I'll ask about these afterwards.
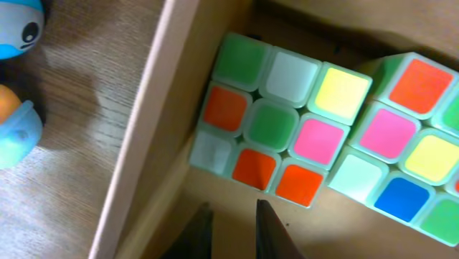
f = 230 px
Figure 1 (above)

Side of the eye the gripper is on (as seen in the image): right
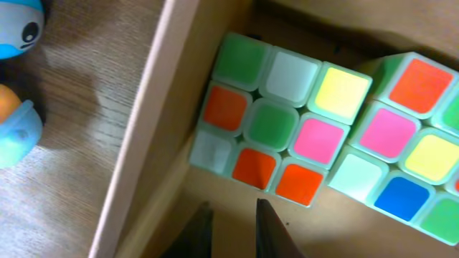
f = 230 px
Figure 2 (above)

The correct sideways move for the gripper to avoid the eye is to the right.
